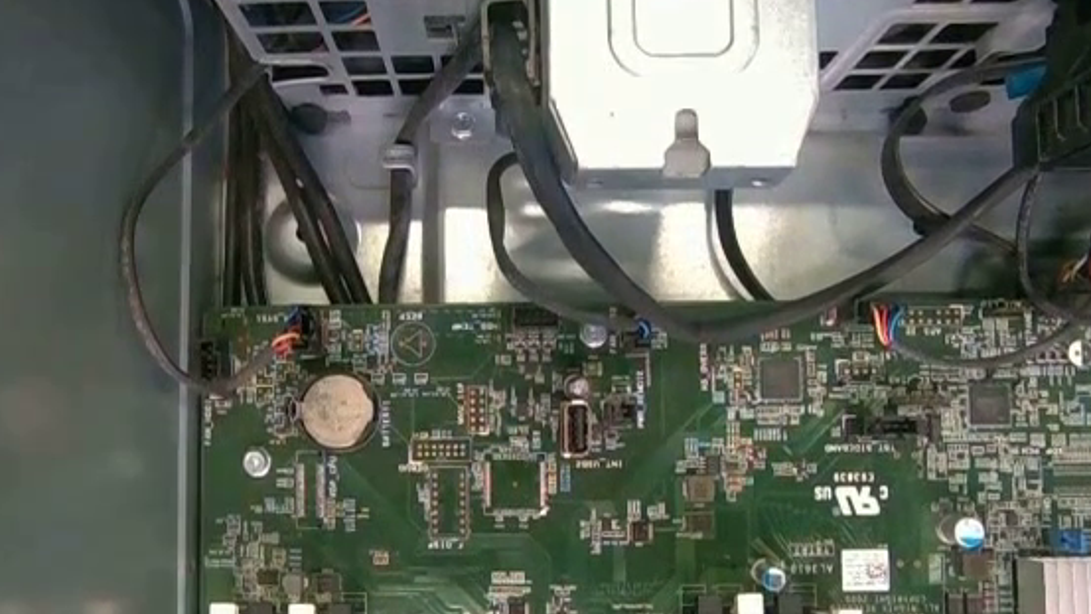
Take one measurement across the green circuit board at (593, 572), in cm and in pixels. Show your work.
Actual size ≈ 22.5 cm
Edges: (200, 561), (1012, 585)
Size in pixels = sqrt((1012 - 200)^2 + (585 - 561)^2) = 812 px
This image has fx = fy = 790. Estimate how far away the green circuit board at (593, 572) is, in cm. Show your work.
Distance from the camera = focal length * actual size / size in pixels = 790 * 22.5 / 812 = 21.9 cm
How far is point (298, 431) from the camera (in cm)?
21.6
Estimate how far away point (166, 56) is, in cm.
20.6
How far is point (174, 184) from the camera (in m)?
0.208
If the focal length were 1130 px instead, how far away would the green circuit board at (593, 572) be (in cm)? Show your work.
Distance from the camera = focal length * actual size / size in pixels = 1130 * 22.5 / 812 = 31.3 cm
